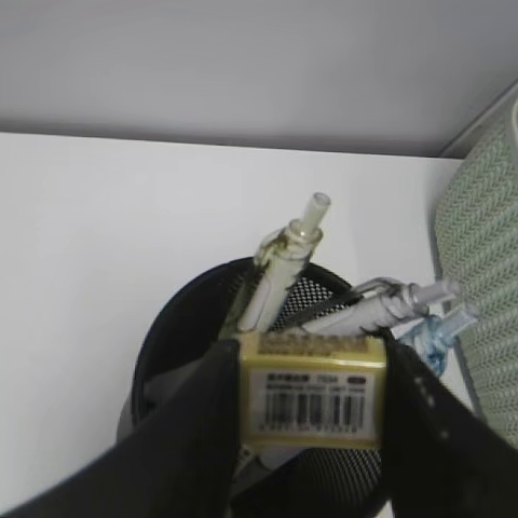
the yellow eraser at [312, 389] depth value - 4 in
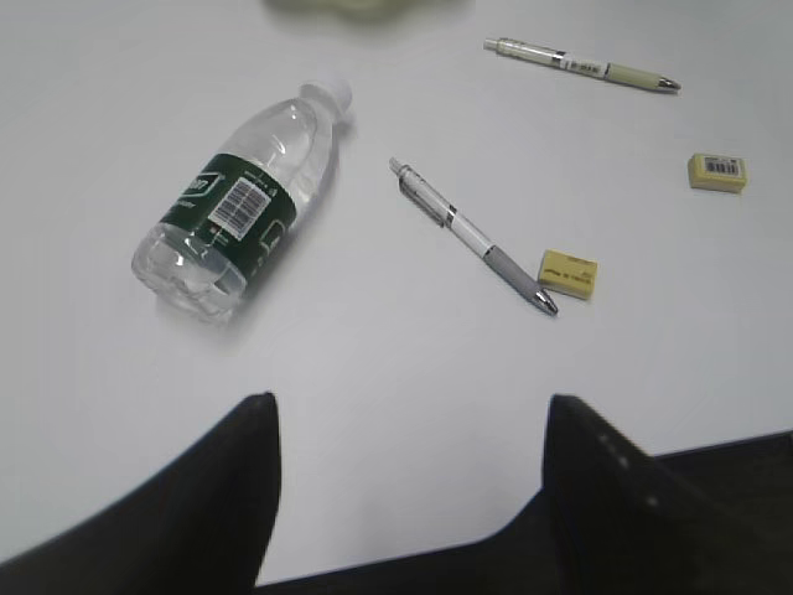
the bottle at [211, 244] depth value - 12 in
